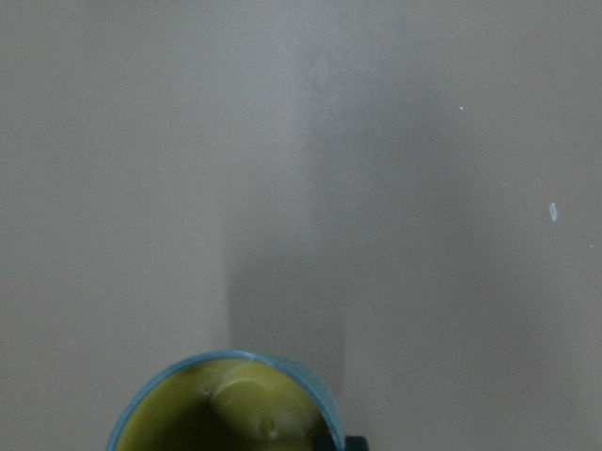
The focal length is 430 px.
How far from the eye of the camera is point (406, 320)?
0.309 meters

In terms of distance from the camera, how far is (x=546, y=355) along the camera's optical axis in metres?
0.289

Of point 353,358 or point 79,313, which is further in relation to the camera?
point 79,313

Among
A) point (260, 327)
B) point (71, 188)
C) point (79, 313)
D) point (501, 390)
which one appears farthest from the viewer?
point (71, 188)

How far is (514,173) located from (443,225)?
0.216ft

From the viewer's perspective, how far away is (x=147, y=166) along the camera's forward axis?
37.1cm

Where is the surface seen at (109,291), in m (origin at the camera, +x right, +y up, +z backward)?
(-0.154, -0.054, -0.348)

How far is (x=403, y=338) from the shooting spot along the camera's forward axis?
1.005 ft

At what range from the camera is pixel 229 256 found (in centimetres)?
34.2

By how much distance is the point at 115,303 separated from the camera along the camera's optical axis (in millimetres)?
345

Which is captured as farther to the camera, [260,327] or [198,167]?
[198,167]

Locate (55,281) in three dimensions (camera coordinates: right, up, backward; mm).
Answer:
(-203, -47, -357)

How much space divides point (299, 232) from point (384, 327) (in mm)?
95

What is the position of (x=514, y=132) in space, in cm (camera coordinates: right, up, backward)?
(16.1, 7.0, -33.0)

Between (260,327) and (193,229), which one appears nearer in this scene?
(260,327)

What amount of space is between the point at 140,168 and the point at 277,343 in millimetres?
188

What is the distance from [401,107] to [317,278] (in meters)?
0.153

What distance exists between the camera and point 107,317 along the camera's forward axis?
34.3 cm

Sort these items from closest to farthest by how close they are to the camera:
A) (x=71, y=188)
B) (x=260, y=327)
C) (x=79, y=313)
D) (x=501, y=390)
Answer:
(x=501, y=390) → (x=260, y=327) → (x=79, y=313) → (x=71, y=188)

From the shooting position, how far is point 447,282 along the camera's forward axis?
311 mm

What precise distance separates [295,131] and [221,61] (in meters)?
0.099

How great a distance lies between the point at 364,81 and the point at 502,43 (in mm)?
114

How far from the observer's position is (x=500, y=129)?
33.2cm
